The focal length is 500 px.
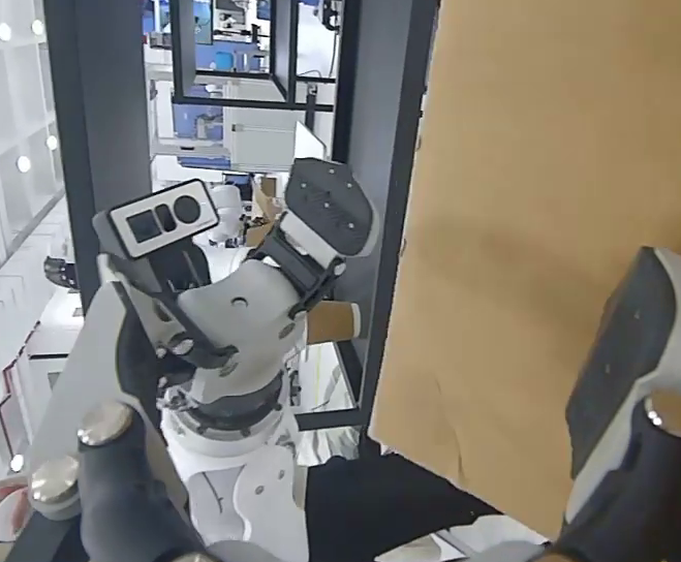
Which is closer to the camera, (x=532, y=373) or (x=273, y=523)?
(x=532, y=373)

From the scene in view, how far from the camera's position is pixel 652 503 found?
0.205 feet

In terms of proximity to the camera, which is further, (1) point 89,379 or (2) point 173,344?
(2) point 173,344

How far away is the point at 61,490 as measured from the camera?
0.083 m

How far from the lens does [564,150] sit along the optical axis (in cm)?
11.1

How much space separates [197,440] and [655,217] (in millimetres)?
289

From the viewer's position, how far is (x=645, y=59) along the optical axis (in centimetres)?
9.4

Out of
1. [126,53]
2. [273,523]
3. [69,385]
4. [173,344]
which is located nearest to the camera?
[69,385]

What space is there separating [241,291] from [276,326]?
26 mm

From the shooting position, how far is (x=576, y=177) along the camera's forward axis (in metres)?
0.112

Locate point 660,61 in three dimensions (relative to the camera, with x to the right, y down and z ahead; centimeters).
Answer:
(6.6, -4.4, 9.2)

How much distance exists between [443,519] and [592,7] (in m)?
1.032

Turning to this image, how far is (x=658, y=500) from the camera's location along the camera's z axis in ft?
0.205

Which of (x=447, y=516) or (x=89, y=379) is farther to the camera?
(x=447, y=516)

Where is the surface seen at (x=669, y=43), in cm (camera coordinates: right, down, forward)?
(6.7, -4.7, 9.0)

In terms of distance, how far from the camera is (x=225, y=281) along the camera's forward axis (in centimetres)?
27.0

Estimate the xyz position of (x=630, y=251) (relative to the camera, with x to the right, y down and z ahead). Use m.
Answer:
(0.067, -0.005, 0.110)

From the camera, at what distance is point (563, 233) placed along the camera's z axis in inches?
4.68

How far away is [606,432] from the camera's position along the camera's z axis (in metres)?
0.076

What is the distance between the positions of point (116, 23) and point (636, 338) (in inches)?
25.47

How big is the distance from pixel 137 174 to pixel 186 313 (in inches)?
19.94

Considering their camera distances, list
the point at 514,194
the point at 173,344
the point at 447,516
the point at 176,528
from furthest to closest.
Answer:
the point at 447,516 > the point at 173,344 > the point at 514,194 > the point at 176,528

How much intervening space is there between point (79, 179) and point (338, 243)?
1.249ft
